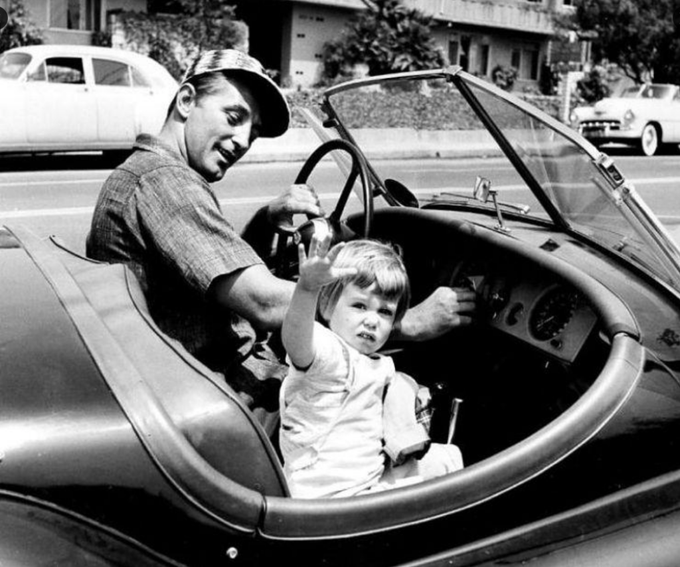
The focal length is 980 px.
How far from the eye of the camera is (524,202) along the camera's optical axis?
3072 mm

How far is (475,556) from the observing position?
1792 mm

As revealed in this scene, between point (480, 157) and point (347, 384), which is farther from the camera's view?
point (480, 157)

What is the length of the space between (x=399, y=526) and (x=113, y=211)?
113 cm

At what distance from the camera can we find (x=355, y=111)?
3.77 metres

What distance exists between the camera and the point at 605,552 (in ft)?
6.12

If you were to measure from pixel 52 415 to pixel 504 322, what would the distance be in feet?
5.19

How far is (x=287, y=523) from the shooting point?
162 cm

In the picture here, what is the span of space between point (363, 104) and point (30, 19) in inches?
806

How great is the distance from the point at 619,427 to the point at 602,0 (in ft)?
91.6

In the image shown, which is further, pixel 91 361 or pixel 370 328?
pixel 370 328

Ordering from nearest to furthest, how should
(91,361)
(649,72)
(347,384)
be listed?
(91,361)
(347,384)
(649,72)

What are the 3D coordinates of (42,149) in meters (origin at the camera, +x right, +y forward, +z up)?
(-4.13, 13.63, 1.87)

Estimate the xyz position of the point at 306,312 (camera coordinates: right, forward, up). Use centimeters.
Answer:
(-7, 194, -6)

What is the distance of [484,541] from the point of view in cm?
180

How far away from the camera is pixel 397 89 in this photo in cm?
358

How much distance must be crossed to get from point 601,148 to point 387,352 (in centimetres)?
1988

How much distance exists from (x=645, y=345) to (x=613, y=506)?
1.15 feet

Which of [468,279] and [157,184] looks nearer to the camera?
[157,184]

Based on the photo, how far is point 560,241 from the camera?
8.85 feet

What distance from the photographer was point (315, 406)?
210cm

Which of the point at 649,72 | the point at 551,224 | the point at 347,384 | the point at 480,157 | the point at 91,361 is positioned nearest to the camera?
the point at 91,361

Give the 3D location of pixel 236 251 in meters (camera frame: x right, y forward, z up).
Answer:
(-0.24, 2.25, 0.07)
